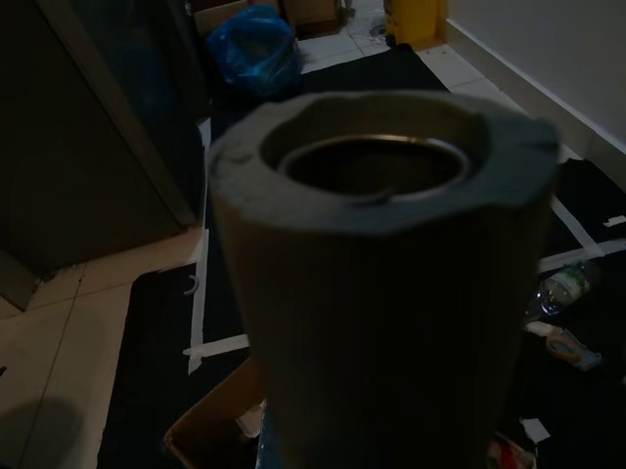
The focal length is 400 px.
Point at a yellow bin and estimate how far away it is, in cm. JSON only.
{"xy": [409, 19], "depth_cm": 140.1}
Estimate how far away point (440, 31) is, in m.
1.437
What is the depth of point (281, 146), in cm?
5.7
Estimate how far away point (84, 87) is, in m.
0.724
